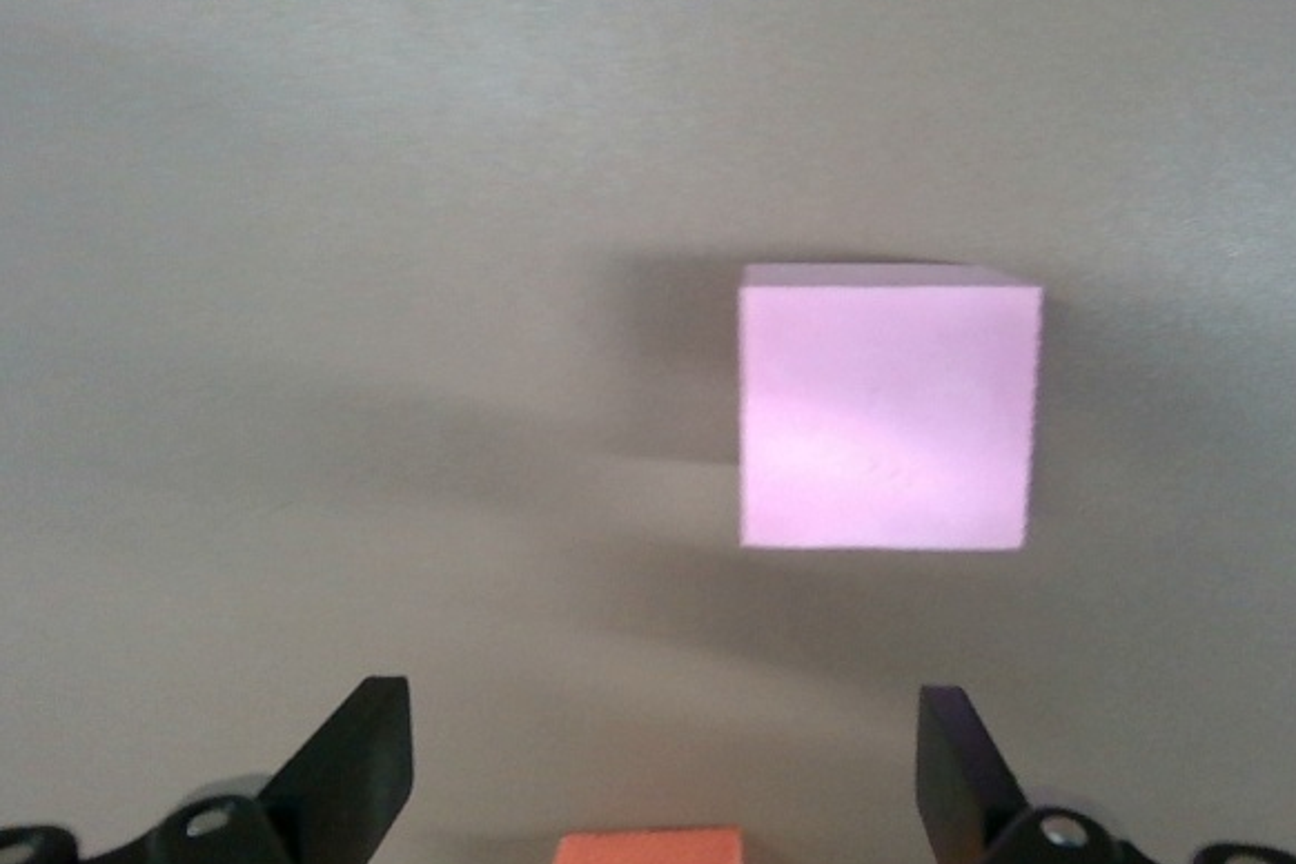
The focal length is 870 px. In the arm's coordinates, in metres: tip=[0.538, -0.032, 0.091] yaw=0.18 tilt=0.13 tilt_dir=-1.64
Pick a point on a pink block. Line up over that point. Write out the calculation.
Pink block: at (887, 372)
Spot straight below the gripper: (695, 540)
Offset right in the image ~ 0.046 m
Offset up in the image ~ 0.062 m
Image right, in the arm's axes = (cos(yaw), sin(yaw)) = (cos(0.18), sin(0.18)) = (0.984, 0.179)
Image up, in the arm's axes = (-sin(yaw), cos(yaw)) = (-0.179, 0.984)
Move = offset right * image right + offset up * image up = 0.046 * (0.984, 0.179) + 0.062 * (-0.179, 0.984) = (0.034, 0.069) m
Target = tip + move = (0.538, -0.032) + (0.034, 0.069) = (0.572, 0.037) m
Length of the move = sqrt(0.034**2 + 0.069**2) = 0.077 m
Lined up to begin with (within 0.02 m)? 0.077 >= 0.02, so no
